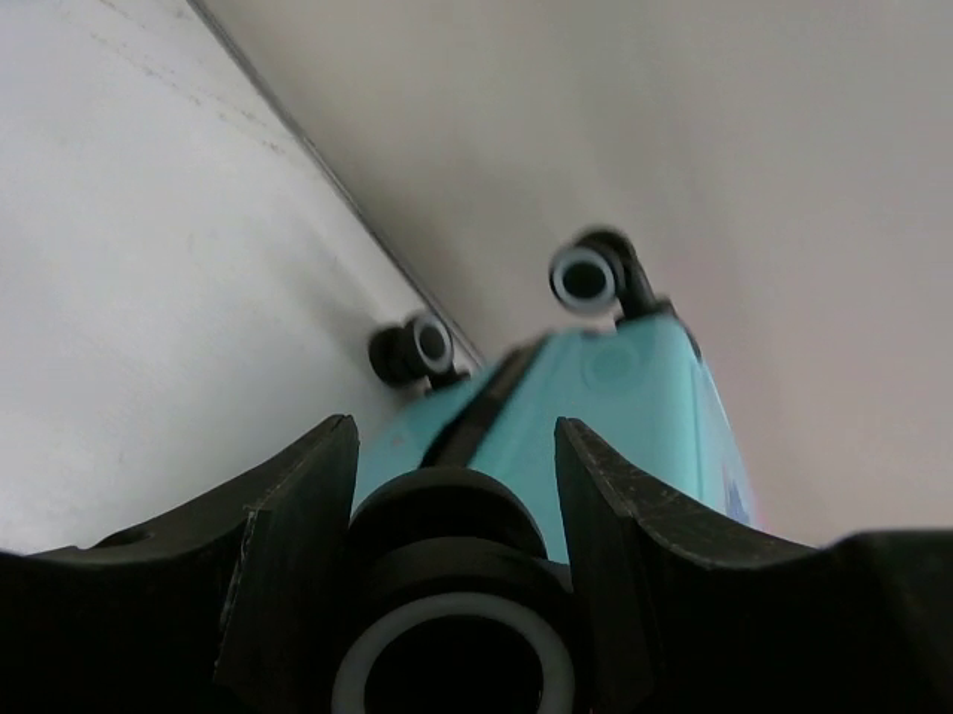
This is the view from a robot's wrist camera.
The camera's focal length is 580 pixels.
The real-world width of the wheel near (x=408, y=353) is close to 43 millimetres.
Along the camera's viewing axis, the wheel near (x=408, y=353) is 452 millimetres out.
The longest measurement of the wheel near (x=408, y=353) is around 67 millimetres.
